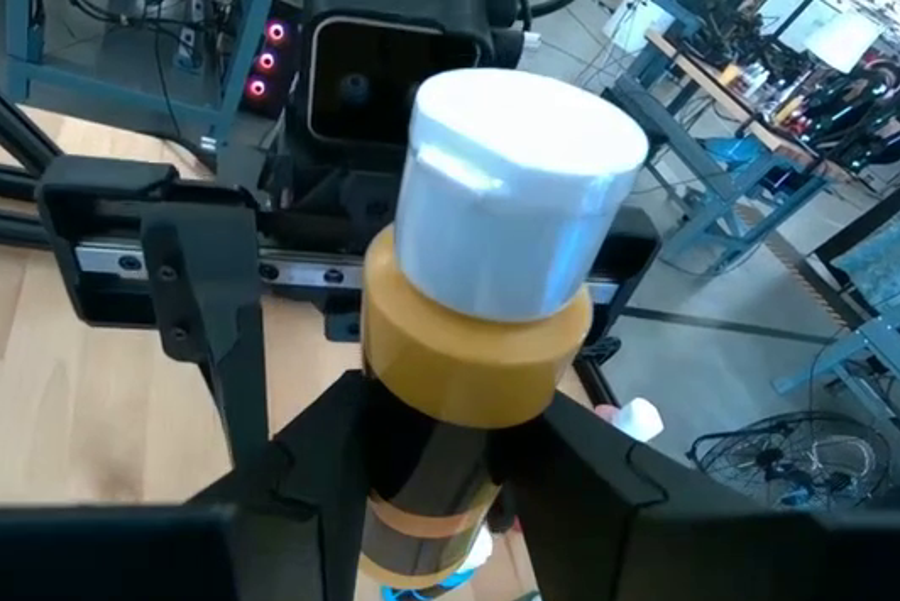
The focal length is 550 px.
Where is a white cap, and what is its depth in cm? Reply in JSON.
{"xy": [525, 154], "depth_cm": 5.9}
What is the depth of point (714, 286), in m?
3.316
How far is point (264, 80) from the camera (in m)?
2.107
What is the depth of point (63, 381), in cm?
38.2
